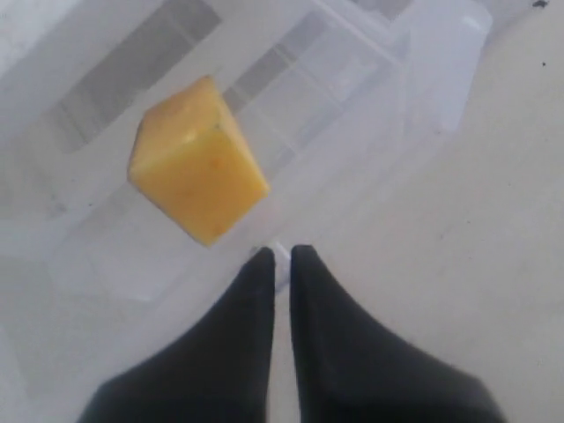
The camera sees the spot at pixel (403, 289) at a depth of 30cm.
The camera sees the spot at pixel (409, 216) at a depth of 32cm.
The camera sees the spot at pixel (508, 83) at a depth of 33cm.
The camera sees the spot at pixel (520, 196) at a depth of 30cm.
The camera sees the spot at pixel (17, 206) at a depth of 19cm.
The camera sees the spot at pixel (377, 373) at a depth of 6cm.
